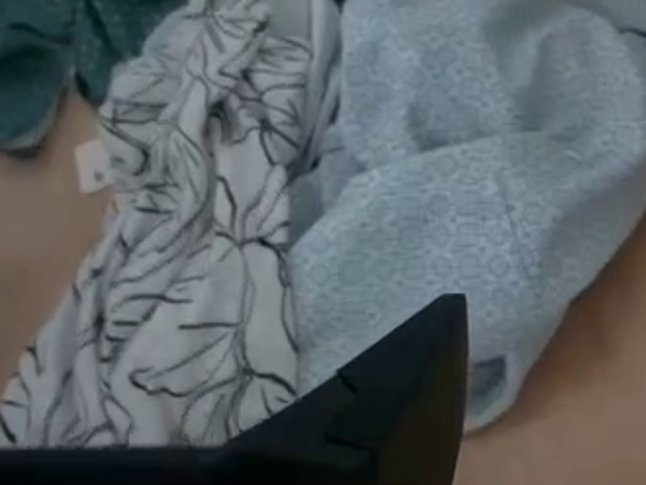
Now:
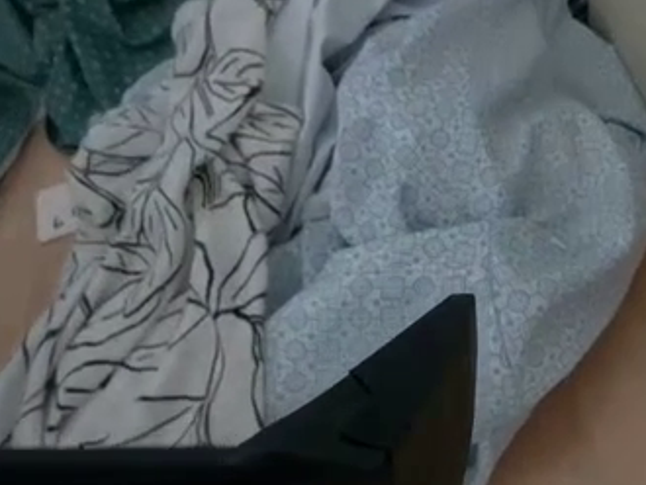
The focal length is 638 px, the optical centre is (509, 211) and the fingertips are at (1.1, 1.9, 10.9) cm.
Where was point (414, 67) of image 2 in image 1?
out of view
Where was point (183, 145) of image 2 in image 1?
[197, 84]
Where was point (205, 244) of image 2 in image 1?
[226, 179]
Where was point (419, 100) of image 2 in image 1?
[422, 19]
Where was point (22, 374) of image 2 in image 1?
[74, 312]
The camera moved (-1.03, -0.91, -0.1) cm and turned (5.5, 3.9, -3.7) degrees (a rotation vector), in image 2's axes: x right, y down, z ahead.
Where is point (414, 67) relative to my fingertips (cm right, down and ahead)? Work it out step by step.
Same point in image 1: out of view, so can't triangulate
Depth ≈ 24.7 cm
Right of the camera = (x - centre x) · depth / focal length = (414 - 509) · 24.7 / 638 = -3.7 cm
Down from the camera = (y - centre y) · depth / focal length = (67 - 211) · 24.7 / 638 = -5.6 cm
Offset = (right, down, depth) - fingertips = (-3.7, -5.6, 24.7) - (1.1, 1.9, 10.9) = (-4.8, -7.5, 13.8) cm
Between the fingers? no
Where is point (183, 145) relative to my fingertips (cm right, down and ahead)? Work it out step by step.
Same point in image 1: (197, 84)
Lens distortion: small
Without the rotation = (197, 84) rotated by (-5.5, -3.9, 3.7) degrees = (154, 122)
Shift in x = 154 - 183 = -29 px
Pixels from centre = 154 - 509 = -355 px
Depth = (focal length · move right - pixels from centre · move ahead) / shift = (638 · (-1.03) - (-355) · (-0.1)) / (-29) = (-657.14 - 35.5) / (-29) = -692.64 / (-29) = 23.9 cm
Right of the camera ≈ -12.4 cm
Down from the camera ≈ -2.5 cm
Offset = (right, down, depth) - fingertips = (-12.4, -2.5, 23.9) - (1.1, 1.9, 10.9) = (-13.5, -4.4, 13.0) cm
Between the fingers? no
